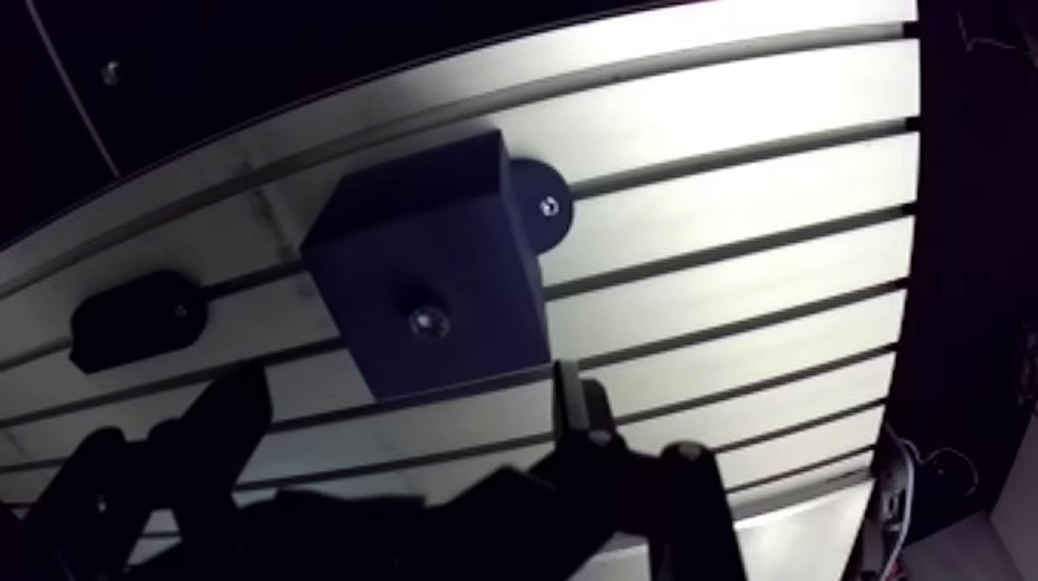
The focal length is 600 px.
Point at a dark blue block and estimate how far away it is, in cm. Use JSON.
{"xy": [419, 258], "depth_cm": 20.2}
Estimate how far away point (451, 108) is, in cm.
24.7
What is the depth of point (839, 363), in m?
0.333
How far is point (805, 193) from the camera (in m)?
0.265
